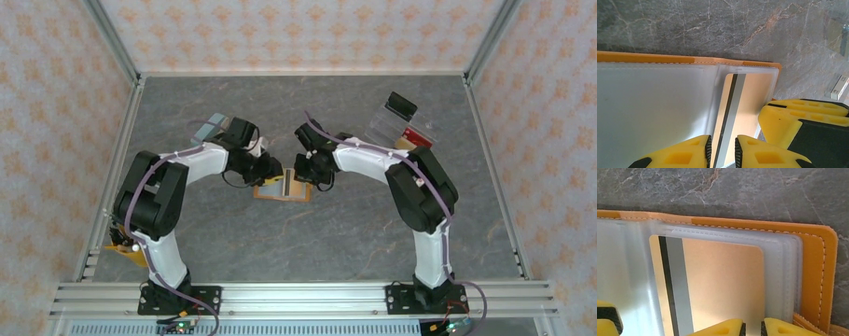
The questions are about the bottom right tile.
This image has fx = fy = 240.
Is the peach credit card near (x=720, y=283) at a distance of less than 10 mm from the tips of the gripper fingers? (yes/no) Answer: No.
